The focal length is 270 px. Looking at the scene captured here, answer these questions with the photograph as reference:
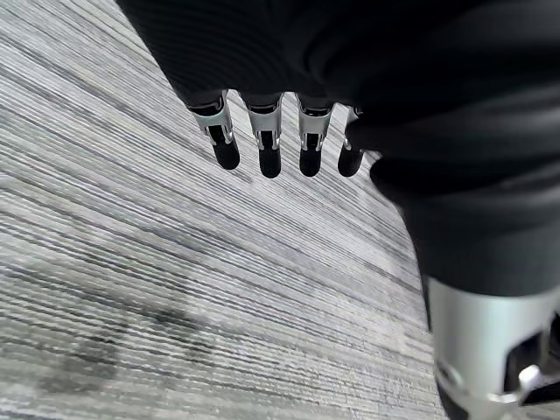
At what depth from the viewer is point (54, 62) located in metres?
0.30

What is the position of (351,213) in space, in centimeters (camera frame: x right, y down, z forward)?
(13.2, -2.4, 55.4)

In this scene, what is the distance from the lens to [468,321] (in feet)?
0.21

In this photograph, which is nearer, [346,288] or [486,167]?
[486,167]

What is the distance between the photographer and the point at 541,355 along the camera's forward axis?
0.06 meters

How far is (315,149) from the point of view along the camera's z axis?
17.4cm

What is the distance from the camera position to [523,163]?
0.154ft

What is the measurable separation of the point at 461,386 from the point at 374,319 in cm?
42.4

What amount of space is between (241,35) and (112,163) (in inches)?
11.37

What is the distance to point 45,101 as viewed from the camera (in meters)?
0.28

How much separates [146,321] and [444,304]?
0.858ft

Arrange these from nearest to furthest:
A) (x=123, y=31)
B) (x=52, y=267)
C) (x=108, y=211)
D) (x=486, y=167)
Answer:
(x=486, y=167) < (x=52, y=267) < (x=108, y=211) < (x=123, y=31)

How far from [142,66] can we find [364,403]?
545 millimetres

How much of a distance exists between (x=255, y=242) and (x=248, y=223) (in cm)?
2.9

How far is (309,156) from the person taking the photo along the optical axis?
18.0 cm

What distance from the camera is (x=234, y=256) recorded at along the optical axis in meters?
0.34

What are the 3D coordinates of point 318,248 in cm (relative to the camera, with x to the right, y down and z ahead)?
(5.5, 3.7, 45.4)

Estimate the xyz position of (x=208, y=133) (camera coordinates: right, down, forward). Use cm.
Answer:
(-4.1, -4.9, 14.7)

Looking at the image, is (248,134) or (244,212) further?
(248,134)

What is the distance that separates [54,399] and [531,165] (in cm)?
29.4

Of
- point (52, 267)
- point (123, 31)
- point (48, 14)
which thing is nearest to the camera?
point (52, 267)

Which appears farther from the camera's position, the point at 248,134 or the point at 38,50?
the point at 248,134

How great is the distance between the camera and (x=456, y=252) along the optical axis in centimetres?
5.8
